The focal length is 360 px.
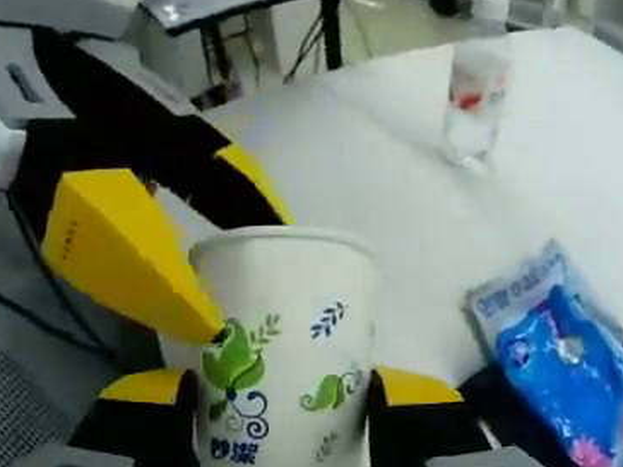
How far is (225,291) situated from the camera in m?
0.096

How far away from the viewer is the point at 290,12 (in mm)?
1601

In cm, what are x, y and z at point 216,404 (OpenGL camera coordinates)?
(-2.4, -4.7, -8.8)

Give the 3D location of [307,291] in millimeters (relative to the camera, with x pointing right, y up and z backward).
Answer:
(-1, -15, -94)

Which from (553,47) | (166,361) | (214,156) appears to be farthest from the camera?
(553,47)

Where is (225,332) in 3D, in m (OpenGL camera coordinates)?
(-0.022, -0.027, -0.092)

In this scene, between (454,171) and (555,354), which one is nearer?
(555,354)

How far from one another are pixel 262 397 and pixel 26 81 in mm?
109

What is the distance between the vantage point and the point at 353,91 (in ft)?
1.567

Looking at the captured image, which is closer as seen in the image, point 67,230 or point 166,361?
point 67,230

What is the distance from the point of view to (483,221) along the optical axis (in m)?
0.314

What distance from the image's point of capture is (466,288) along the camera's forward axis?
272 mm

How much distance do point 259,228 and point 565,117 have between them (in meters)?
0.544

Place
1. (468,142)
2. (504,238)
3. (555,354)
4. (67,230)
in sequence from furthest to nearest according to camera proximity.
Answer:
1. (468,142)
2. (504,238)
3. (555,354)
4. (67,230)

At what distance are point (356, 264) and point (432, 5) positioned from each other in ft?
12.474

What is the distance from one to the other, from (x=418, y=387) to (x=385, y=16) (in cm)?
346.4

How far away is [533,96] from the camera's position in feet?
1.524

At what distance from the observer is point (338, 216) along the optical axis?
32.8cm

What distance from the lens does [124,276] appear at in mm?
75

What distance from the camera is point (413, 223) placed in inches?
12.51

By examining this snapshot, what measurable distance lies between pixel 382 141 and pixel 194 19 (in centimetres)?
26.8

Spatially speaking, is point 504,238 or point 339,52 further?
point 339,52

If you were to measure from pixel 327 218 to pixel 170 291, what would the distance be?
25.6 cm
